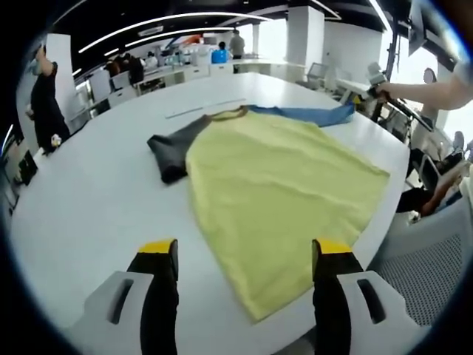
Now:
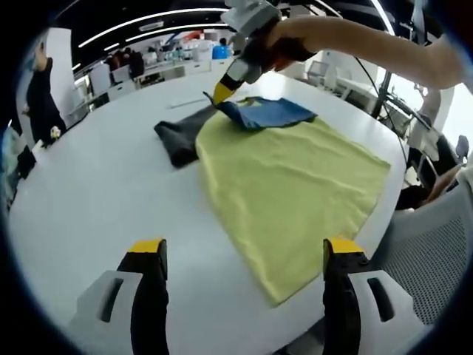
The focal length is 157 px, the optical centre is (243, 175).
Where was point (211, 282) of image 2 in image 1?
[197, 299]
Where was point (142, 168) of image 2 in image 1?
[135, 183]
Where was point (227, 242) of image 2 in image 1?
[212, 261]
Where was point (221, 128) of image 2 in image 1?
[212, 141]
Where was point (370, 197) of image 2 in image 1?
[365, 212]
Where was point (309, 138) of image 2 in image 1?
[303, 150]
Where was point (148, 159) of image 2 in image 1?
[141, 174]
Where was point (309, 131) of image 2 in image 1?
[303, 141]
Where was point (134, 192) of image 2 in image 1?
[127, 208]
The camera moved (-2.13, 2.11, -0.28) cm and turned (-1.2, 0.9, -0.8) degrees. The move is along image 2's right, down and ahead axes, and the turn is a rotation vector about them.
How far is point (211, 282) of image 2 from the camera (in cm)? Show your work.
Match in image 1: (197, 299)
Lens distortion: too large to triangulate
Depth by eye ≈ 13.0 cm
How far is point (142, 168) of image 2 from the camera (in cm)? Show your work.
Match in image 1: (135, 183)
Lens distortion: too large to triangulate
Depth by eye ≈ 24.3 cm
